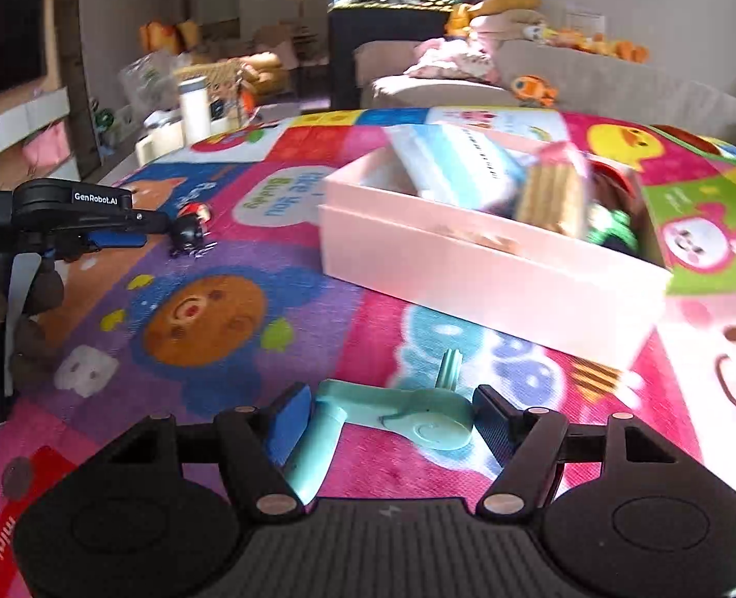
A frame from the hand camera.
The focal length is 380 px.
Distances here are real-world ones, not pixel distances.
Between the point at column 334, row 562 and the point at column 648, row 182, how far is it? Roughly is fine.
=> 19 in.
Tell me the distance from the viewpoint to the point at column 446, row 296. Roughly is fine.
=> 8 in.
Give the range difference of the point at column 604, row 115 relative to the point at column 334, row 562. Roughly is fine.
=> 39 in.
